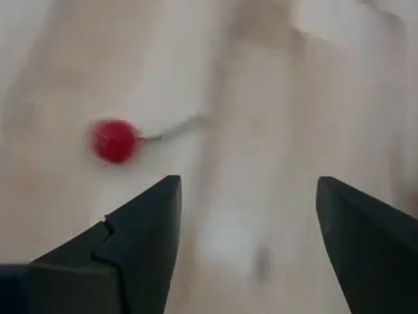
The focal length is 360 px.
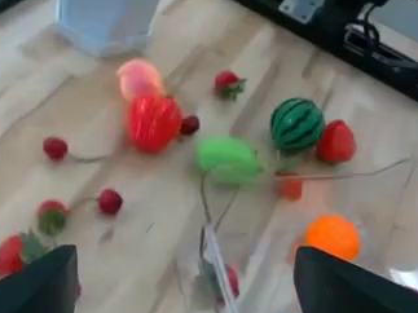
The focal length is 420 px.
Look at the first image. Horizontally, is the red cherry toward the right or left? left
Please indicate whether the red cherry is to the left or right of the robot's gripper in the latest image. left
